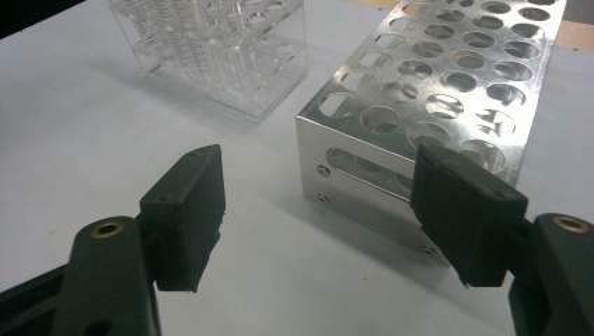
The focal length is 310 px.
Straight-line distance, the point at <292, 67> to the point at <156, 272>? Answer in centimetres. Just the number.
23.6
Given the point at <58, 48> and the point at <577, 237>, return the one closer to the camera.
point at <577, 237>
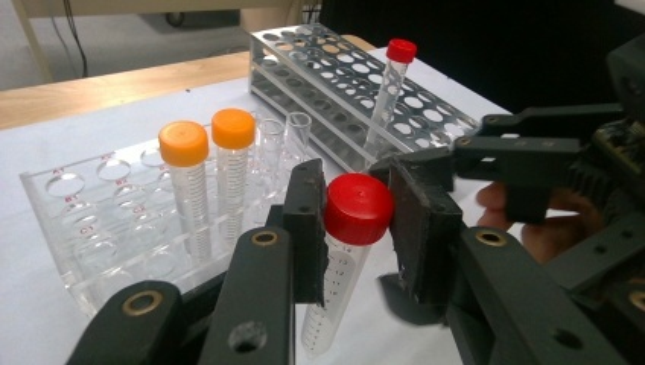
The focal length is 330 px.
Straight-line distance, the point at <464, 157> to the point at <79, 168>? Answer in centimetres. Just the number.
20.8
Given the point at <464, 157> and the point at <79, 168>, return the one closer to the camera.
point at <464, 157>
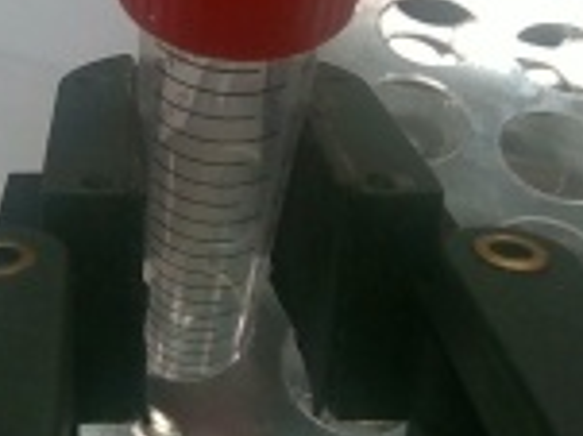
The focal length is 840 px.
Straight-line distance, the point at <121, 241> to the point at <183, 268>? Answer in centimetres. Just the number.
1.5
Given the point at <183, 268> and the point at <1, 98>, return the one closer to the camera.
point at <183, 268>
